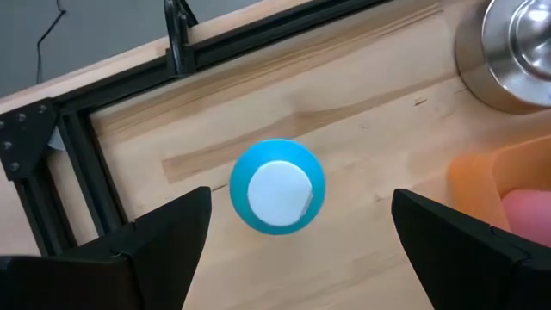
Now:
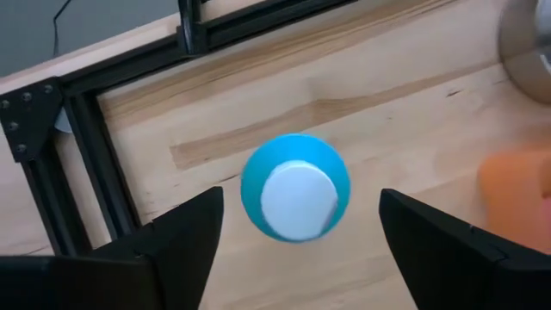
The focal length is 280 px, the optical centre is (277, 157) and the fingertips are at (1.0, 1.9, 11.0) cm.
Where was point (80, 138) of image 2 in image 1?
[73, 155]
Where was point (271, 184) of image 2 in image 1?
[256, 180]
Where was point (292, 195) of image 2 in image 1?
[275, 189]
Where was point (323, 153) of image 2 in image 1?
[301, 154]
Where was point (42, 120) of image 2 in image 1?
[36, 139]
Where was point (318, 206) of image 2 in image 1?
[296, 196]
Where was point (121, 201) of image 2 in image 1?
[114, 214]
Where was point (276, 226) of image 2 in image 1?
[261, 214]
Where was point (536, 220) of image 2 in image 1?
[498, 214]
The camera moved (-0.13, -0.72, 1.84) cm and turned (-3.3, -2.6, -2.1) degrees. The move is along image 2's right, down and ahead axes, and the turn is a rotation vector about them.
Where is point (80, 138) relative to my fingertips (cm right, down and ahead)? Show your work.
Match in image 1: (73, 155)
Lens distortion: small
Corrected for the turn = (73, 155) rotated by (3.3, 2.6, 2.1) degrees = (92, 132)
Shift in x = 92 − 80 = 12 px
Pixels from centre = 92 − 277 = -185 px
Depth = (focal length × move right − pixels from centre × move ahead) ÷ shift = (280 × (-0.13) − (-185) × 1.84) ÷ 12 = (-36.4 − (-340.4)) ÷ 12 = 304 ÷ 12 = 25.3 cm
Right of the camera ≈ -18.0 cm
Down from the camera ≈ -1.8 cm
From the fingertips = (right, down, depth) − fingertips = (-18.0, -1.8, 25.3) − (1.0, 1.9, 11.0) = (-19.0, -3.7, 14.3) cm
Is that point where the fingertips would close? no
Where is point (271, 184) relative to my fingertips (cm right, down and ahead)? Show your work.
Match in image 1: (256, 180)
Lens distortion: small
Corrected for the turn = (256, 180) rotated by (3.3, 2.6, 2.1) degrees = (268, 163)
Shift in y = 163 − 184 = -21 px
Pixels from centre = 163 − 157 = 6 px
Depth = (focal length × move down − pixels from centre × move ahead) ÷ shift = (280 × (-0.72) − 6 × 1.84) ÷ (-21) = (-201.6 − 11.04) ÷ (-21) = -212.64 ÷ (-21) = 10.1 cm
Right of the camera = (x − centre x) × depth ÷ focal length = (271 − 277) × 10.1 ÷ 280 = -0.2 cm
Down from the camera = (y − centre y) × depth ÷ focal length = (184 − 157) × 10.1 ÷ 280 = 1.0 cm
From the fingertips = (right, down, depth) − fingertips = (-0.2, 1.0, 10.1) − (1.0, 1.9, 11.0) = (-1.2, -0.9, -0.9) cm
Is that point where the fingertips would close? maybe
